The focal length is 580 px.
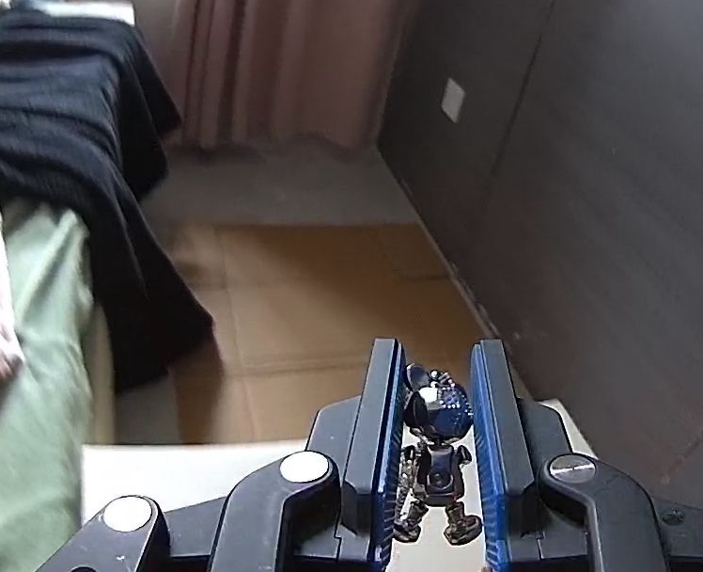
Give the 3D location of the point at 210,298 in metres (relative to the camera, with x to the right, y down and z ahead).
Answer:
(-0.306, 0.032, 1.229)

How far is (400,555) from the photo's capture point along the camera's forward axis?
1.320 feet

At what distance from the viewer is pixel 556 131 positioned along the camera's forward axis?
1029mm

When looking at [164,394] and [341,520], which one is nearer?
[341,520]

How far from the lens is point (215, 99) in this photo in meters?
1.541

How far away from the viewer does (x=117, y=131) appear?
36.73 inches

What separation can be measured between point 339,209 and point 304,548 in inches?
60.35

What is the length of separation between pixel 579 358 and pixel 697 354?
0.280 m

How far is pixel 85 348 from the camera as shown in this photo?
0.717 meters

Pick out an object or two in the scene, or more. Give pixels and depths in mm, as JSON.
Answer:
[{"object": "small dark metallic figure pendant", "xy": [437, 437], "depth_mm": 115}]

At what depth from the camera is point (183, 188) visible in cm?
152.9

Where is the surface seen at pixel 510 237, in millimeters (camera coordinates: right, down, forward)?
(338, -100, 1197)

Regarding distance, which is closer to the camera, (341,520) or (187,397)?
(341,520)

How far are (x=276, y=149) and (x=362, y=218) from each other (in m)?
0.411

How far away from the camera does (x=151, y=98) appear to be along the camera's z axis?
1161 mm

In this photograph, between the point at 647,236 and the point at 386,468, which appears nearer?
the point at 386,468

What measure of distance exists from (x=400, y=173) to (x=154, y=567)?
1708 millimetres

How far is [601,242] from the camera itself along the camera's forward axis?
93.3cm
